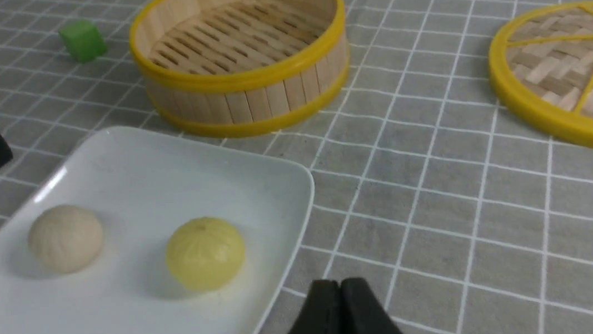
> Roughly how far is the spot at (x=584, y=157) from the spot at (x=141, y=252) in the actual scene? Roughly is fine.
37 cm
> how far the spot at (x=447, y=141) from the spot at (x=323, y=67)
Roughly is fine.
14 cm
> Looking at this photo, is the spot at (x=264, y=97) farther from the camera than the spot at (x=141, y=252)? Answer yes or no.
yes
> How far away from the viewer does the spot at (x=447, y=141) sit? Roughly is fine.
45 cm
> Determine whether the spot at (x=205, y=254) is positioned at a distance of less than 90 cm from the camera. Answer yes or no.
yes
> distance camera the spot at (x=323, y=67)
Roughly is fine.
49 cm
